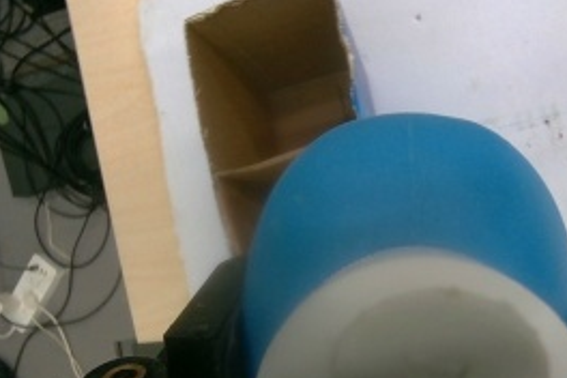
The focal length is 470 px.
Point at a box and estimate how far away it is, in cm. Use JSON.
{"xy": [273, 69], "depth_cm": 40.5}
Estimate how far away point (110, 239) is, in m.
1.265
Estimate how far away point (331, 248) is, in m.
0.076
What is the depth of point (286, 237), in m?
0.081
